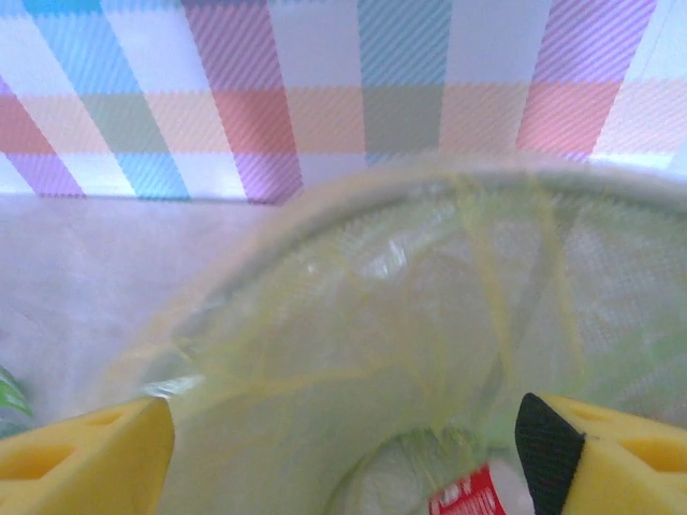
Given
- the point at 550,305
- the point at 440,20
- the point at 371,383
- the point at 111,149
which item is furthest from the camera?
the point at 111,149

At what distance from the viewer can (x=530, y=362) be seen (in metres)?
0.258

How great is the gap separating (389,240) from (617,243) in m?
0.098

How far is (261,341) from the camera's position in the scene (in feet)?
0.548

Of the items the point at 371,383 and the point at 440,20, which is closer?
the point at 371,383

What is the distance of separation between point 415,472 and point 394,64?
0.391 m

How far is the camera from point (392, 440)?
37.2cm

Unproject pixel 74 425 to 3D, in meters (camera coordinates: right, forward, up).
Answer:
(-0.048, 0.076, -0.030)

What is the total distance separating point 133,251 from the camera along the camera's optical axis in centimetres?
56.1

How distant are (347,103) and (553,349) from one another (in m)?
0.345

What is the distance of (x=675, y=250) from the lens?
172 millimetres

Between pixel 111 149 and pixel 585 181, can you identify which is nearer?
pixel 585 181

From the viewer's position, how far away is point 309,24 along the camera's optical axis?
0.414m

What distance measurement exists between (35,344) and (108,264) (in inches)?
4.91

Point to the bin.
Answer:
(353, 312)

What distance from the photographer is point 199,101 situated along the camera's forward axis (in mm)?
496

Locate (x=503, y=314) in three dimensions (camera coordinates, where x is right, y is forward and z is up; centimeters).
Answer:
(9.3, 23.6, -3.1)

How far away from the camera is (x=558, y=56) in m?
0.407
